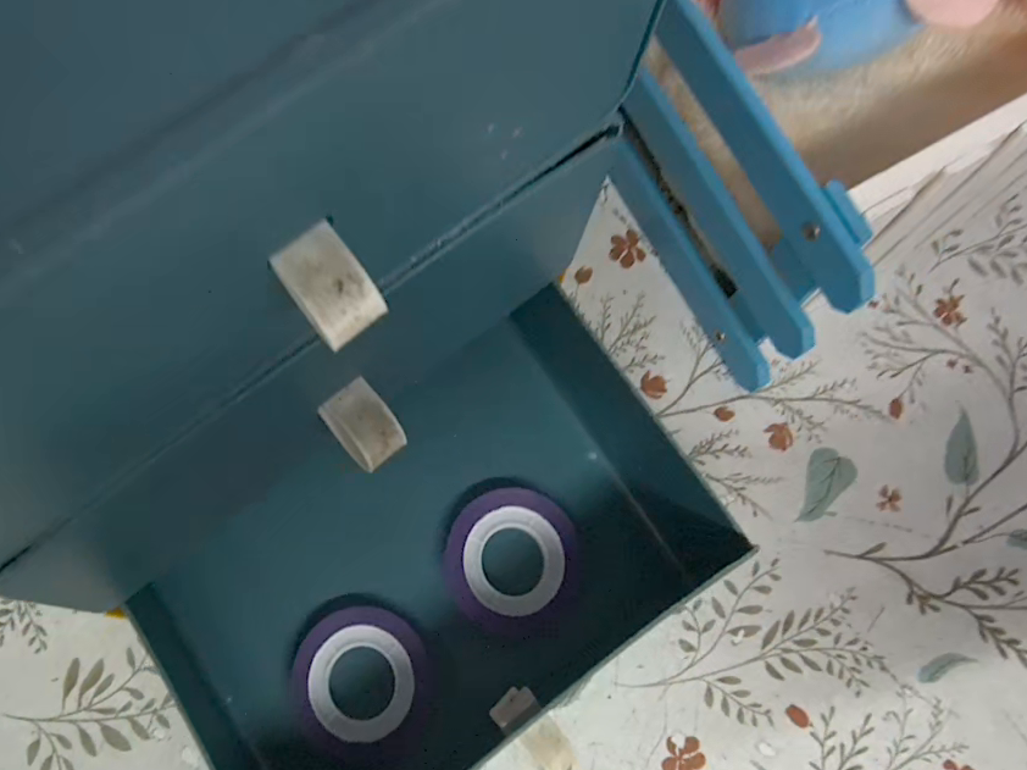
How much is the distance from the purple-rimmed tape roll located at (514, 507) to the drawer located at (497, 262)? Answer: 4.8 inches
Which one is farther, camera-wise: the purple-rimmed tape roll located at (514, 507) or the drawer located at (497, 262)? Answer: the purple-rimmed tape roll
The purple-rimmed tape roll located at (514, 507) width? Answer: 2.0 inches
